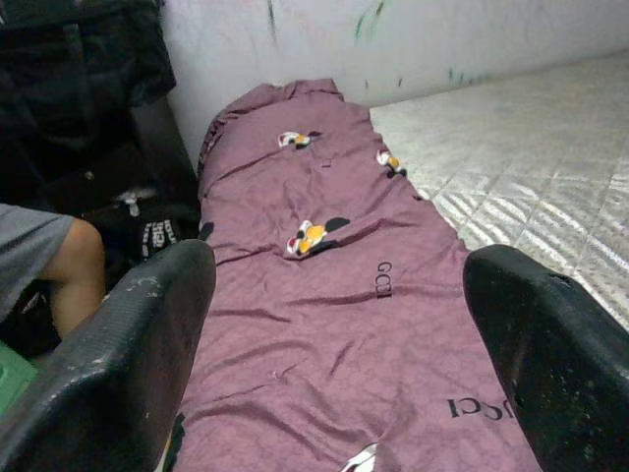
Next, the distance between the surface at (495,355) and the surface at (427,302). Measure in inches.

They're about 18.7 in apart.

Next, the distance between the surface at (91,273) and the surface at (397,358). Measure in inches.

They're about 27.2 in apart.

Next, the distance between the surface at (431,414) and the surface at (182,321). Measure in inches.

They're about 14.3 in apart.

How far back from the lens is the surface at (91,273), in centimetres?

It's 84.6 cm away.

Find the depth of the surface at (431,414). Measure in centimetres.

It's roughly 38.1 cm from the lens.

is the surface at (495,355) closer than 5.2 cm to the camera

No.

